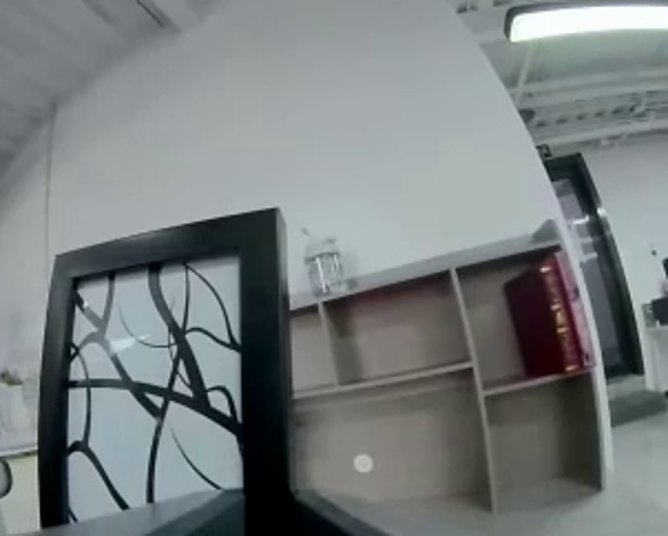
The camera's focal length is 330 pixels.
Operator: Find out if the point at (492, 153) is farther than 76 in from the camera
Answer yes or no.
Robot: no
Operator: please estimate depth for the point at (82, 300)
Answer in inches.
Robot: 4.8 in
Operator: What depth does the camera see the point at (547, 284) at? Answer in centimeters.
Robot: 66.5 cm
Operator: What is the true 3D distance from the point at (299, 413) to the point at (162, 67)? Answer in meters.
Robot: 1.585 m
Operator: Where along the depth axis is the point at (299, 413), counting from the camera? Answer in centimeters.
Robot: 86.7 cm
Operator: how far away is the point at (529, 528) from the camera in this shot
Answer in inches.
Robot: 19.8 in
